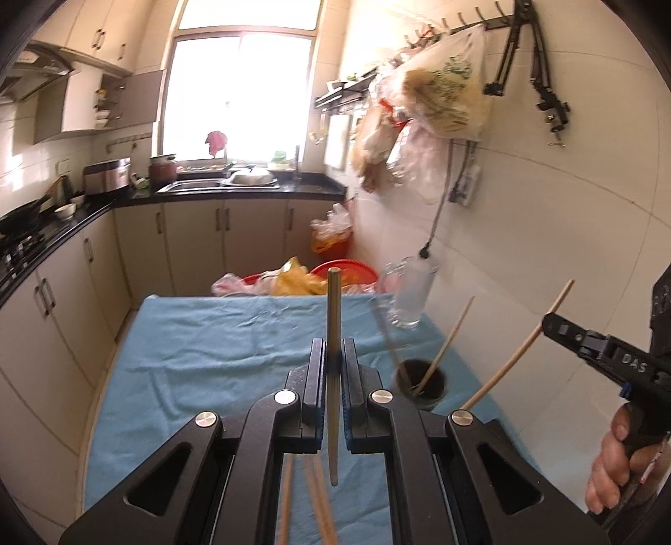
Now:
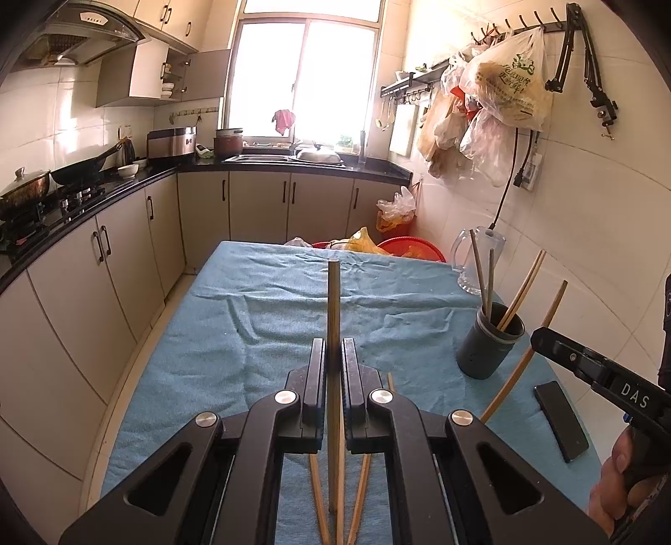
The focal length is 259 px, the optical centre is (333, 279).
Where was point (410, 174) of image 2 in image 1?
[345, 188]
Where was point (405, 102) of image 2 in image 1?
[338, 112]
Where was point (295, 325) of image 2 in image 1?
[211, 396]
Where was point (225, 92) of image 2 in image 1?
[159, 116]
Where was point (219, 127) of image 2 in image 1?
[153, 154]
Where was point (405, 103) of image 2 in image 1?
[339, 113]
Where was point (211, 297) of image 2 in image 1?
[134, 369]
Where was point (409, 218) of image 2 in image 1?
[346, 236]
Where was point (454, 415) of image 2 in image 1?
on the gripper
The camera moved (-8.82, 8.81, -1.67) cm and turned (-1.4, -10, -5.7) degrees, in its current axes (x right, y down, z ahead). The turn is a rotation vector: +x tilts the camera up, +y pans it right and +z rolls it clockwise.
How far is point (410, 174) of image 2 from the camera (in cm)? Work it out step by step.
Same point in image 1: (345, 188)
Lens distortion: too large to triangulate
Estimated depth ≈ 143.6 cm
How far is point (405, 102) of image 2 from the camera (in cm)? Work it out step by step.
Same point in image 1: (338, 112)
Lens distortion: too large to triangulate
Estimated depth ≈ 140.0 cm
